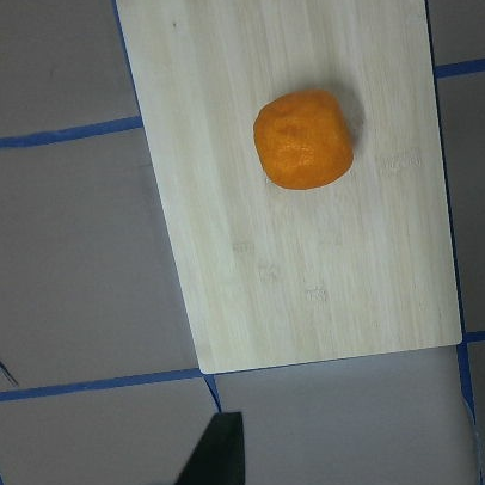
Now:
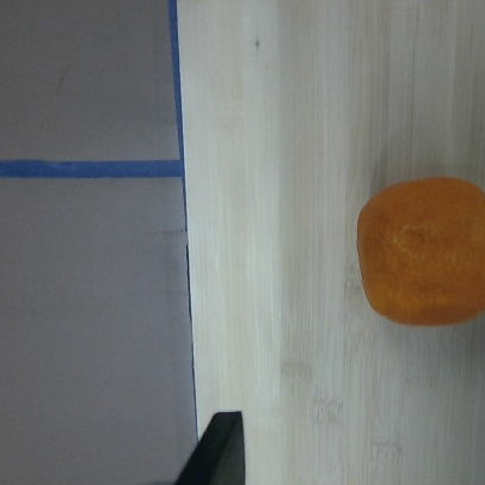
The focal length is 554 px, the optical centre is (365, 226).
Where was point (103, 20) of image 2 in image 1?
[72, 27]
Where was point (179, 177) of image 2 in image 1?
[142, 127]
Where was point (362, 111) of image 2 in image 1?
[252, 58]
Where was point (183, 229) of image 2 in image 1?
[150, 163]
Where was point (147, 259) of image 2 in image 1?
[130, 188]
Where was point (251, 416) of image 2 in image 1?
[219, 286]
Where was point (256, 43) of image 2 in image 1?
[174, 24]
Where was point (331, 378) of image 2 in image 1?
[268, 249]
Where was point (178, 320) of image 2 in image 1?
[158, 228]
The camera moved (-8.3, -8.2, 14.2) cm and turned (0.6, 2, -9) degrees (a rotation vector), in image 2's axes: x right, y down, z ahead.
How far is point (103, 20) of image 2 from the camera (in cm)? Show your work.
Match in image 1: (72, 27)
Lens distortion: small
Corrected for the turn = (72, 27) rotated by (-0.6, -2, 9) degrees = (83, -16)
Parallax in y = -16 - 20 = -36 px
Pixels from centre = -16 - 226 = -242 px
Depth = (focal length * move down - pixels from centre * move ahead) / parallax = (554 * (-8.2) - (-242) * 14.2) / (-36) = (-4542.8 - (-3436.4)) / (-36) = -1106.4 / (-36) = 30.7 cm
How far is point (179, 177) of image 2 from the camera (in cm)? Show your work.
Match in image 1: (142, 127)
Lens distortion: small
Corrected for the turn = (142, 127) rotated by (-0.6, -2, 9) degrees = (138, 96)
Parallax in y = 96 - 177 = -81 px
Pixels from centre = 96 - 226 = -130 px
Depth = (focal length * move down - pixels from centre * move ahead) / parallax = (554 * (-8.2) - (-130) * 14.2) / (-81) = (-4542.8 - (-1846)) / (-81) = -2696.8 / (-81) = 33.3 cm
